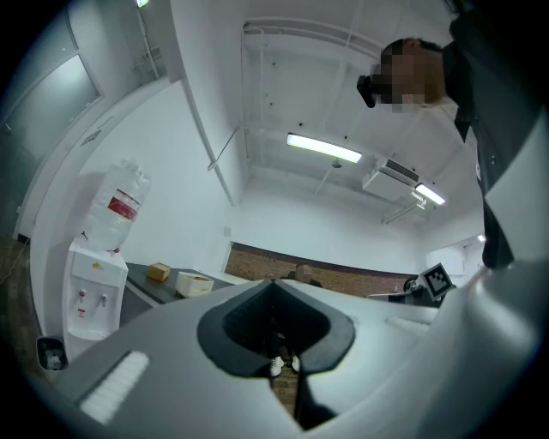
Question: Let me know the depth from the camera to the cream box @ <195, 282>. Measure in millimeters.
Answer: The depth is 622 mm.

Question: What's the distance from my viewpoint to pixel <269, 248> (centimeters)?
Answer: Somewhere near 252.8 cm.

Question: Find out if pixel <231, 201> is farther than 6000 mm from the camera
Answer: Nope.

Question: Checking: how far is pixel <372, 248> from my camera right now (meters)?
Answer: The camera is 2.597 m from pixel <372, 248>.

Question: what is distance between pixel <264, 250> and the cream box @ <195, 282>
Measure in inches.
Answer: About 80.7 in apart.

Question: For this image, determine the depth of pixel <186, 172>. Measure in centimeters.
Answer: I'd estimate 110.8 cm.

